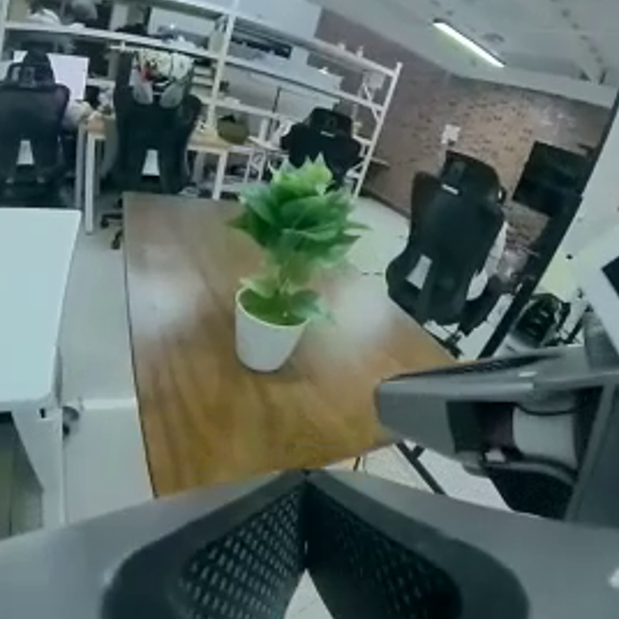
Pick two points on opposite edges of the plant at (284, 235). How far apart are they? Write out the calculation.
Physical size ≈ 14.2 cm
Edges: (239, 215), (340, 261)
Size in the image = √((340 − 239)² + (261 − 215)²) = 111 px
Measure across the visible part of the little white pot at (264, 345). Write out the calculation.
Physical size ≈ 8.7 cm
Edges: (237, 325), (290, 352)
Size in the image = √((290 − 237)² + (352 − 325)²) = 59 px
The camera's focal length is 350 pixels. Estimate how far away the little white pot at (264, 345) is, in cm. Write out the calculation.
Distance from the camera = focal length × physical size / size in the image = 350 × 8.7 / 59 = 51.6 cm
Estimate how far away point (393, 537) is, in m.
0.070
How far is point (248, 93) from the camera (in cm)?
350.6
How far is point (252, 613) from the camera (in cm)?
7.4
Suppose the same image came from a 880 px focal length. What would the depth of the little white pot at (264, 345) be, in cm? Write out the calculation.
Distance from the camera = focal length × physical size / size in the image = 880 × 8.7 / 59 = 129.8 cm
